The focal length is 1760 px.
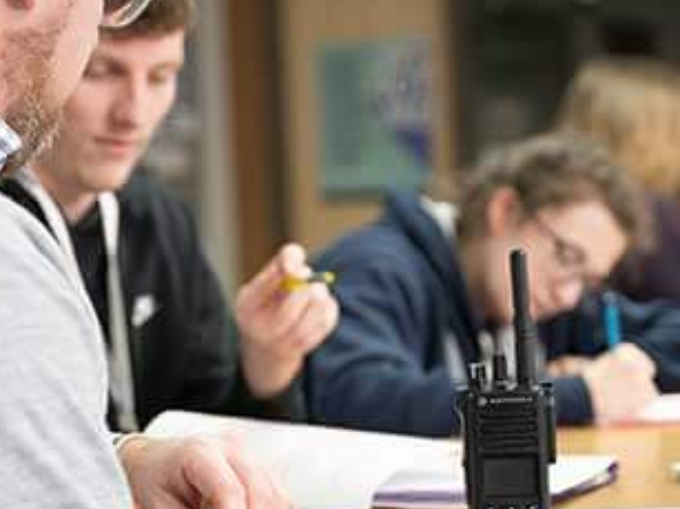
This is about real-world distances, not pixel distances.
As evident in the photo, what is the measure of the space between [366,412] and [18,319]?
4.69 ft

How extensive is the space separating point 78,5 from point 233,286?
696cm

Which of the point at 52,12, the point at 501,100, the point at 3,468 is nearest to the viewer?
the point at 3,468

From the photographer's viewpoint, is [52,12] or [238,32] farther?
[238,32]

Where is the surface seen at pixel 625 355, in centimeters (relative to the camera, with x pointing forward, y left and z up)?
(228, -37, -13)

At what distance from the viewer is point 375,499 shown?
1.66 metres

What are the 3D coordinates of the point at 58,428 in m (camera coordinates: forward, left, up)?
(0.90, 0.15, -0.09)

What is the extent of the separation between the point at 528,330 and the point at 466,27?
21.2 ft

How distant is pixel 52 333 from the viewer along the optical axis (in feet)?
3.03

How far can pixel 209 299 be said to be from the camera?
2.54 metres

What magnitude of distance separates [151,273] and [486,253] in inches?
21.3

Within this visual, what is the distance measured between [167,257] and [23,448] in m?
1.61

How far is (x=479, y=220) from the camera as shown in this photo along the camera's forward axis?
2.73 meters

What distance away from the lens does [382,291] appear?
2.57 metres

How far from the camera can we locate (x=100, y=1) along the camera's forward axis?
1.16 metres

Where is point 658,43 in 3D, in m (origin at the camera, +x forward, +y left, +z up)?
(7.34, -1.33, 0.88)

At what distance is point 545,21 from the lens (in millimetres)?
7551

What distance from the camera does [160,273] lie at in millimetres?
2474

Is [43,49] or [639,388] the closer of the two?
[43,49]

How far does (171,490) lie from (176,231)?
123 centimetres

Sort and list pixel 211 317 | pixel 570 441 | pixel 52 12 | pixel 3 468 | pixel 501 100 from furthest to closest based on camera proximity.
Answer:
pixel 501 100 > pixel 211 317 > pixel 570 441 > pixel 52 12 > pixel 3 468

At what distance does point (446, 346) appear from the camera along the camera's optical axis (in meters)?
2.68

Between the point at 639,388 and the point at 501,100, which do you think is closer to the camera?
the point at 639,388
